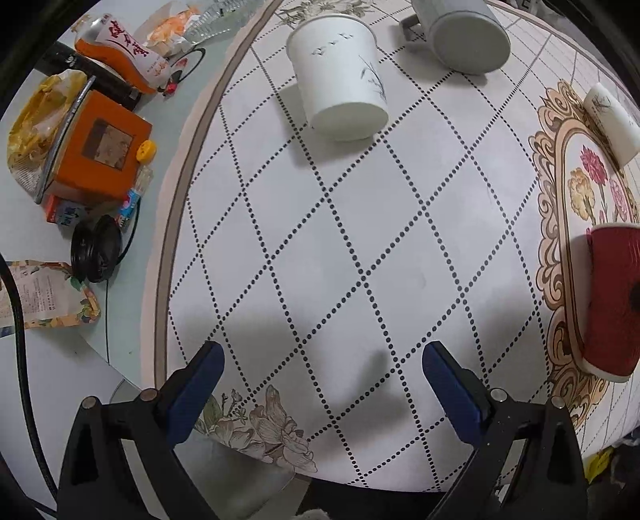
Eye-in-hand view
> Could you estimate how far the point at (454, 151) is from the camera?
around 14.9 cm
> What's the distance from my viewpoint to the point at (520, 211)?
around 13.5 cm
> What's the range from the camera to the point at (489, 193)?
around 14.2 cm
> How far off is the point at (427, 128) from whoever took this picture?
around 15.4 cm
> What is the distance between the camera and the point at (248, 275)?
around 17.9 cm
